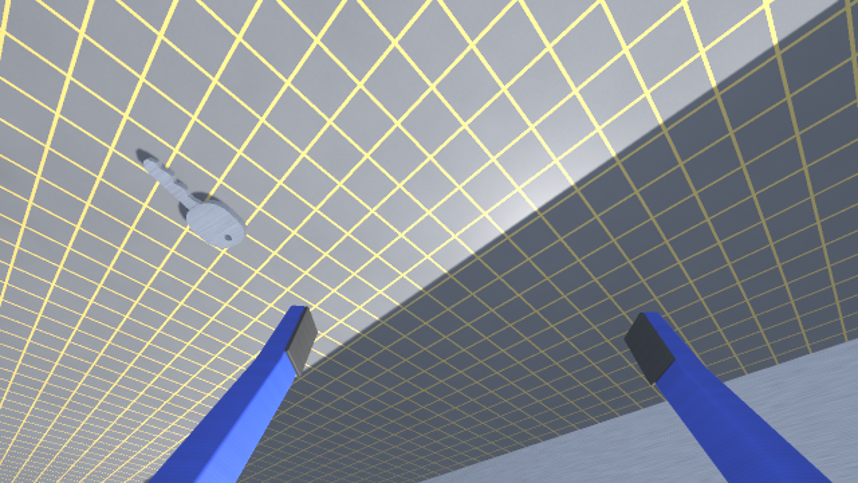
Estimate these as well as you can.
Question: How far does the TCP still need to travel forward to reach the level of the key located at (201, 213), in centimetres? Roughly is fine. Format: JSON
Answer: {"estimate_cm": 6}

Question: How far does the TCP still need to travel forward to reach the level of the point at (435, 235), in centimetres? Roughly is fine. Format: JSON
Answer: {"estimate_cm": 7}

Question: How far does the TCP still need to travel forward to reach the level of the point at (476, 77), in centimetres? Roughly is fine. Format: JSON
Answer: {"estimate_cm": 7}

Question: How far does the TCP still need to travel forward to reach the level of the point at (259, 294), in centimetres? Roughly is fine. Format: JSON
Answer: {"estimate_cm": 7}

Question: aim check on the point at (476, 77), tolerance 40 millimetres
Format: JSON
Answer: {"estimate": false}

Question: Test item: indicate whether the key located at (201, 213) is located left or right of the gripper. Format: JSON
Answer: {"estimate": "left"}

